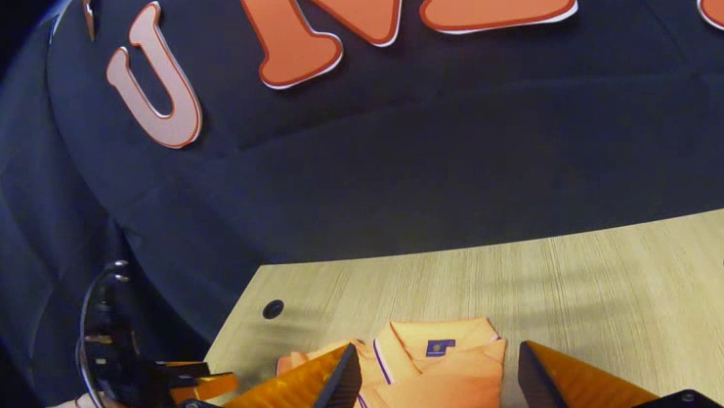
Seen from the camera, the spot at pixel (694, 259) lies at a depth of 24 centimetres.
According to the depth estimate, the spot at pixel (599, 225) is 38 centimetres from the camera.
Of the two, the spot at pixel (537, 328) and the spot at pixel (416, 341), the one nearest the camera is the spot at pixel (537, 328).
